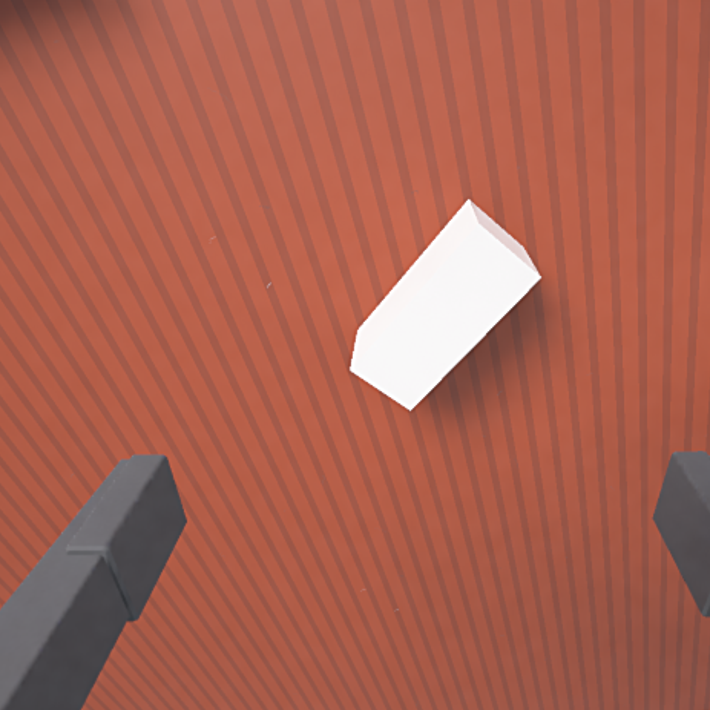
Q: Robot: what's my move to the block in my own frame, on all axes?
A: 0.8 cm right, 0.3 cm up and 8.8 cm forward
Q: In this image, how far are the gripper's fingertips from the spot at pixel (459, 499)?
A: 17.4 cm
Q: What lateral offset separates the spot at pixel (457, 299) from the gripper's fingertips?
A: 1.3 cm right
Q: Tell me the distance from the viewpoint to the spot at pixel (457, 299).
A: 18.5 cm
